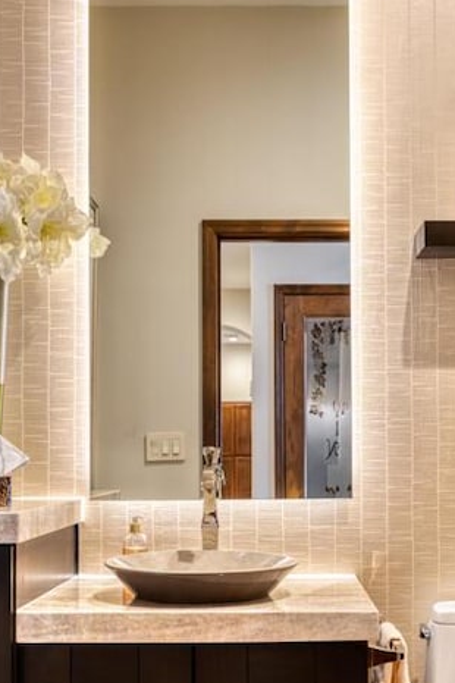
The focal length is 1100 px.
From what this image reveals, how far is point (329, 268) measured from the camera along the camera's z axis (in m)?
2.65

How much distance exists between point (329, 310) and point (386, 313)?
0.45ft

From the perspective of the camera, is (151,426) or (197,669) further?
(151,426)

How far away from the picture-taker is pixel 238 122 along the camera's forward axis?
8.83 feet

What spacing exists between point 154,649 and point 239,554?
0.40m

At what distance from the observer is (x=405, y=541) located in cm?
260

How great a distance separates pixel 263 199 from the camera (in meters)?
2.68

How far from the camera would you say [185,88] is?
2.71 metres

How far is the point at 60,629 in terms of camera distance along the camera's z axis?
1985 mm

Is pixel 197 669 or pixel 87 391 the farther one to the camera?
pixel 87 391

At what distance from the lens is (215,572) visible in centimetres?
210

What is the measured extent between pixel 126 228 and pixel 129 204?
0.19ft

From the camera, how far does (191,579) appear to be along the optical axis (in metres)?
2.03

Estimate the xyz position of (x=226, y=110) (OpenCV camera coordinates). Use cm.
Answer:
(0, -56, 269)

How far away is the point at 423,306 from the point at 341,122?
489 mm

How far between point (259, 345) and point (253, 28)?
777 mm

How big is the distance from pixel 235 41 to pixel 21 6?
0.53 metres

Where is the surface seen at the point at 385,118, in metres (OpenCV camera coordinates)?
(0.38, -0.54, 2.65)

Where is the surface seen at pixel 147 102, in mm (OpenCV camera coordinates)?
(-194, -585, 2705)

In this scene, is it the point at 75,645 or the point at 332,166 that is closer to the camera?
the point at 75,645

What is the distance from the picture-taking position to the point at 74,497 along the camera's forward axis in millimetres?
2640
